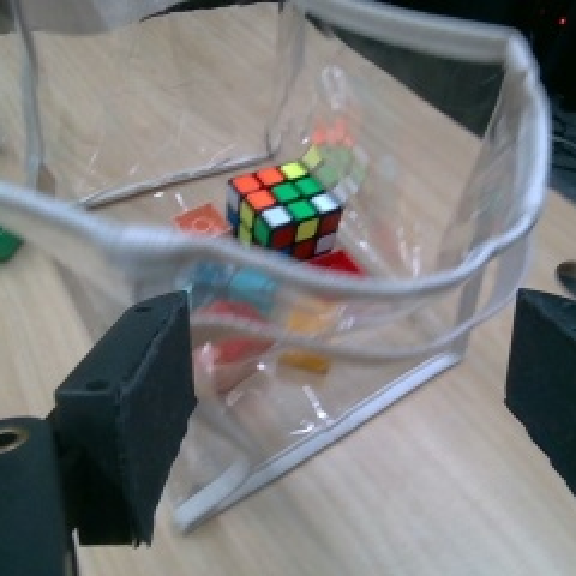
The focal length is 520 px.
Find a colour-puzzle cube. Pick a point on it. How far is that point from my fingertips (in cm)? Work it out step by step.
Where the fingertips would meet: at (347, 328), depth ≈ 11.2 cm
Colour-puzzle cube: at (284, 212), depth ≈ 32.6 cm
Forward = object depth − fingertip depth = 32.6 − 11.2 = 21.4 cm
Right of the fingertips ≈ -2.2 cm
Down from the fingertips ≈ -5.7 cm
Distance = √(forward² + right² + down²) = √(21.4² + (-2.2)² + (-5.7)²) = 22.3 cm
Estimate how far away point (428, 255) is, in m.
0.405
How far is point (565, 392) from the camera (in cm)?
8.1
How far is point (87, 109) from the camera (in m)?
0.470
